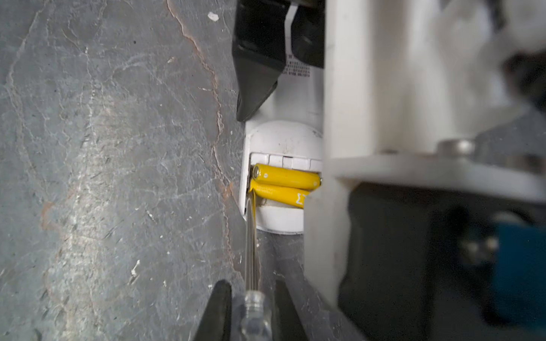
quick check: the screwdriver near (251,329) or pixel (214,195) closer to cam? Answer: the screwdriver near (251,329)
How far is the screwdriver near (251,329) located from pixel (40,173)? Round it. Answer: approximately 6in
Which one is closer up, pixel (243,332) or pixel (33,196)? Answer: pixel (243,332)
